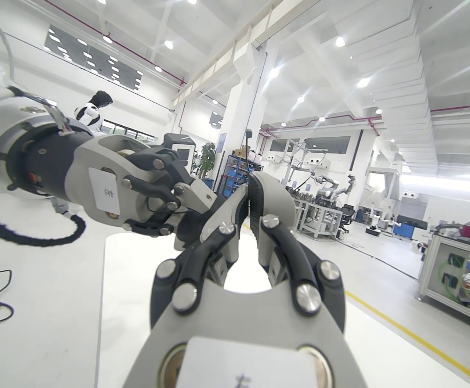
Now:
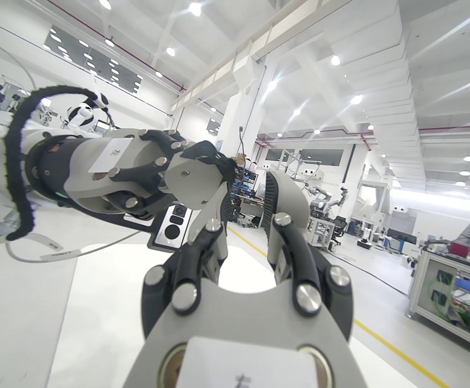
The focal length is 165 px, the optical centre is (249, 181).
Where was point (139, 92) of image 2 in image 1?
[140, 88]
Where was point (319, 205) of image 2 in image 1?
[326, 193]
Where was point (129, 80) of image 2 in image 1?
[129, 77]
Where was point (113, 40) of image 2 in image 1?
[111, 36]
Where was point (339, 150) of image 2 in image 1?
[346, 137]
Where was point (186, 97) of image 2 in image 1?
[187, 91]
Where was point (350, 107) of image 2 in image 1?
[356, 91]
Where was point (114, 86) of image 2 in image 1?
[115, 84]
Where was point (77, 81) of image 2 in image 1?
[79, 81]
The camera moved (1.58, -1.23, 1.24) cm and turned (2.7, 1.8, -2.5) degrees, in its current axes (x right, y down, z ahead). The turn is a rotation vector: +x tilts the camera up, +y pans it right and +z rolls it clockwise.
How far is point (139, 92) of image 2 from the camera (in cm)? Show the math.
Match in image 1: (140, 88)
Lens distortion: small
With the camera's turn undone = (140, 88) rotated by (-2.7, -1.8, 2.5) degrees = (139, 91)
Disparity in y = 91 − 92 = -1 px, too small to triangulate
Estimated depth ≈ 693.4 cm
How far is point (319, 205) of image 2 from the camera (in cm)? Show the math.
Match in image 1: (326, 193)
Lens distortion: small
With the camera's turn undone = (326, 193) rotated by (-2.7, -1.8, 2.5) degrees = (319, 204)
Disparity in y = 204 − 205 = -1 px, too small to triangulate
Estimated depth ≈ 409.7 cm
